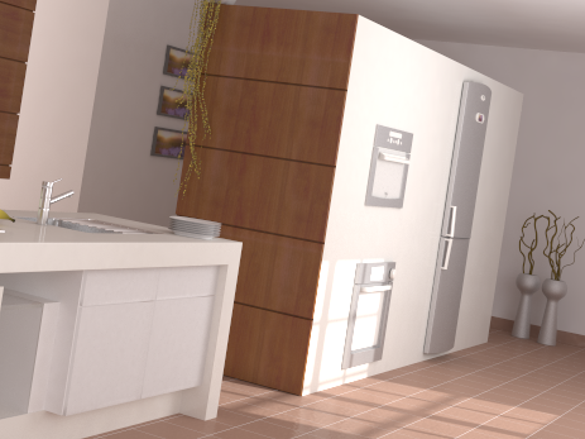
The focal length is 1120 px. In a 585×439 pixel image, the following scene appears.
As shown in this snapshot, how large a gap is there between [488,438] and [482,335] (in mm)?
3420

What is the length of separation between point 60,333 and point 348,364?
261cm

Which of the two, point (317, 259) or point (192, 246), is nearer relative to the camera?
point (192, 246)

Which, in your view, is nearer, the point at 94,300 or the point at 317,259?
the point at 94,300

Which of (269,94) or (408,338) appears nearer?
(269,94)

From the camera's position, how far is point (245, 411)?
5366mm

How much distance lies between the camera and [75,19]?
8624mm

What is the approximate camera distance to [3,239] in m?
3.63

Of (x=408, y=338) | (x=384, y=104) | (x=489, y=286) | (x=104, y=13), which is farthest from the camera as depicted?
(x=489, y=286)

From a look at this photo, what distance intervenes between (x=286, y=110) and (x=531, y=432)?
6.83 ft

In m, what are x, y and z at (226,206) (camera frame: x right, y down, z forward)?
(-0.36, -0.07, 6.12)

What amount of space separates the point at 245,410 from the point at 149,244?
1.33 metres

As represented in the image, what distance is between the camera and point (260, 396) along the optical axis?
576 cm

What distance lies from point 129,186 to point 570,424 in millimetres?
4189

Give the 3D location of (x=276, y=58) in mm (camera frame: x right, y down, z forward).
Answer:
(-87, -862, 6008)

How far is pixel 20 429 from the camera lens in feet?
13.2

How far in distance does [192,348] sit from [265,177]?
1.39 metres

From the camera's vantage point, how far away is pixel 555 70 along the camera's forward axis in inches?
398

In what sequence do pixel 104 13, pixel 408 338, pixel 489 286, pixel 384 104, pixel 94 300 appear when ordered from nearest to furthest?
pixel 94 300
pixel 384 104
pixel 408 338
pixel 104 13
pixel 489 286

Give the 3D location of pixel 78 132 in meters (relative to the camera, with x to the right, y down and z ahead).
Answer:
(-1.66, -0.67, 8.59)

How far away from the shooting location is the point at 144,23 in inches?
354

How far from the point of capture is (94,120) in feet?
28.2

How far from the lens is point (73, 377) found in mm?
4112
